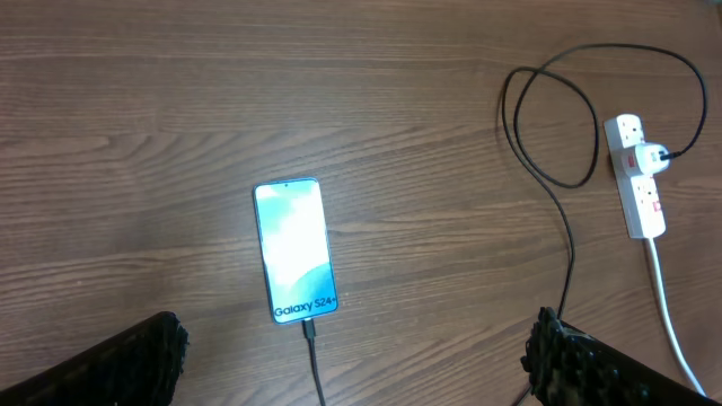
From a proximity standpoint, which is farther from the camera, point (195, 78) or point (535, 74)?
point (535, 74)

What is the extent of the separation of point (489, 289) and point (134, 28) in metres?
0.540

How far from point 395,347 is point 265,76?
369 mm

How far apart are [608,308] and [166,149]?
0.668 metres

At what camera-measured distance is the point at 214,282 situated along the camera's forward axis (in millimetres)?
395

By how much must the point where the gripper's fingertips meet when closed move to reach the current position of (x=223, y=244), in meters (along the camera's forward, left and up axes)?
(0.308, 0.151, -0.011)

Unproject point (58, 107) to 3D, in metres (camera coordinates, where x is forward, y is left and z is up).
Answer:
(0.369, 0.309, 0.098)

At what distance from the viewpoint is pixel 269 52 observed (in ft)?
1.473

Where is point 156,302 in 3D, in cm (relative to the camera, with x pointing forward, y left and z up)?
(37.5, 21.2, -10.2)

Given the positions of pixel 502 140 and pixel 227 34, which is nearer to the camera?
pixel 227 34

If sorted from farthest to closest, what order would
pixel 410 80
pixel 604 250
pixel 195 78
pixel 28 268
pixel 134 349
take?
pixel 604 250 > pixel 410 80 > pixel 195 78 > pixel 28 268 > pixel 134 349

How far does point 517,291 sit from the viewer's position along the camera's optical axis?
0.522 m

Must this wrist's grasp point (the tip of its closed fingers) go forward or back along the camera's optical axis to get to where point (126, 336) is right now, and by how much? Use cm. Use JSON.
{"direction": "back", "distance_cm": 1.8}

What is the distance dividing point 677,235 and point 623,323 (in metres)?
0.212

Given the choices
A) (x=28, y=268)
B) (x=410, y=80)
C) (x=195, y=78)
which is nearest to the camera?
(x=28, y=268)

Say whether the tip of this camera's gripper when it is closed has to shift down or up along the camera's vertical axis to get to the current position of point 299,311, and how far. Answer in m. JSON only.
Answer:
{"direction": "down", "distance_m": 0.088}

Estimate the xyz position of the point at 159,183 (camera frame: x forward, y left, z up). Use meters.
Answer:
(0.390, 0.216, 0.022)

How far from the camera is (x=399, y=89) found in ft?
1.647

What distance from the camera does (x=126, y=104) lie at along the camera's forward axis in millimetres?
390

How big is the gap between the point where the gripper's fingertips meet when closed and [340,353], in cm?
36.4

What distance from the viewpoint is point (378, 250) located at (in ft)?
1.511

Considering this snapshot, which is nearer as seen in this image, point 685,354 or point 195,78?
point 195,78

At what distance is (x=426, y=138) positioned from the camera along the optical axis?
0.506 metres

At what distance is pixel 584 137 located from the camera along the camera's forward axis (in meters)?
0.606

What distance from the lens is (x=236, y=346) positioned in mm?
394

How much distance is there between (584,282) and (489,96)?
32.4 centimetres

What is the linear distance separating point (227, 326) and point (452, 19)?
0.520 meters
